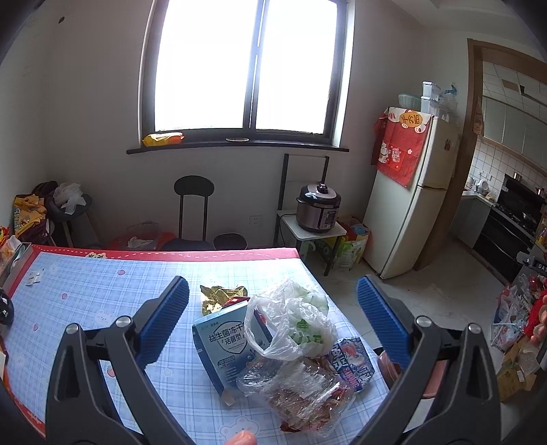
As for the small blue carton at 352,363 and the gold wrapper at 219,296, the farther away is the gold wrapper.
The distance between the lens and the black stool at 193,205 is 1.35 m.
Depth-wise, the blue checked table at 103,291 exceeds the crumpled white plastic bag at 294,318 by 0.09 m.
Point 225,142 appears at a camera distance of 1.21 m.
